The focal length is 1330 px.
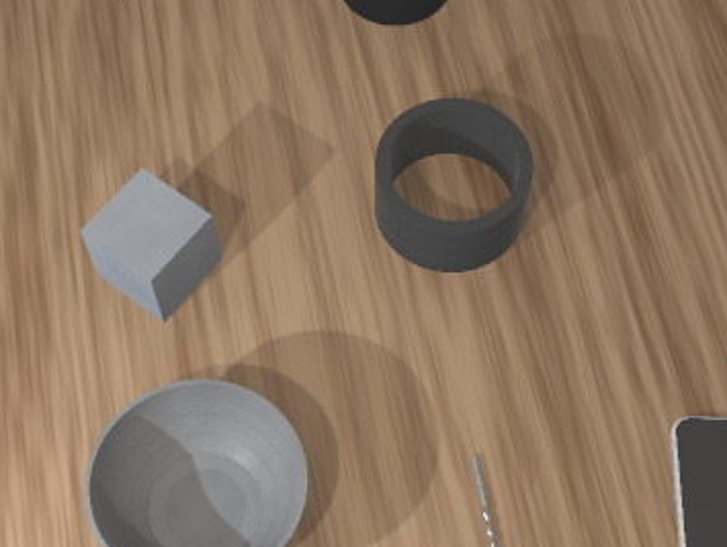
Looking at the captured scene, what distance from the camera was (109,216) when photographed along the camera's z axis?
0.749m

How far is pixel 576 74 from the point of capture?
85.7 centimetres

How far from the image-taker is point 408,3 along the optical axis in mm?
857

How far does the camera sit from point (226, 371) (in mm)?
761

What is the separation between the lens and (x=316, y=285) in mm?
787

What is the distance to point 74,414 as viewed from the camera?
2.457ft

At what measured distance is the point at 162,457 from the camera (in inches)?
28.60
